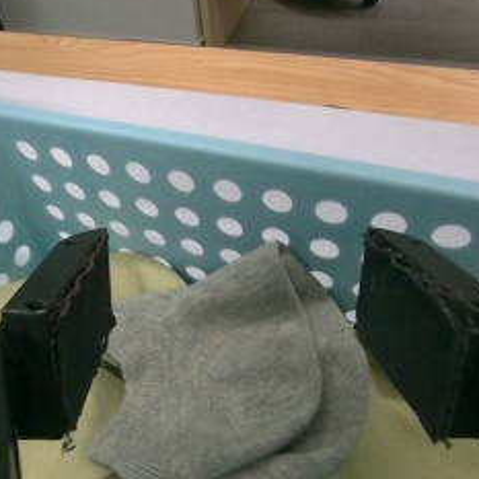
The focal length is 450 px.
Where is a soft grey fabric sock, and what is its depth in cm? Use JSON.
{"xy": [212, 350], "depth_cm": 14.3}
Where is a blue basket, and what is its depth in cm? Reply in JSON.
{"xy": [13, 175], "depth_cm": 16.7}
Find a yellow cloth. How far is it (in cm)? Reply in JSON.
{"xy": [397, 453], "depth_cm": 13.0}
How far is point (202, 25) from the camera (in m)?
1.367
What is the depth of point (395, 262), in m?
0.085
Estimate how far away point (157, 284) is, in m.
0.168
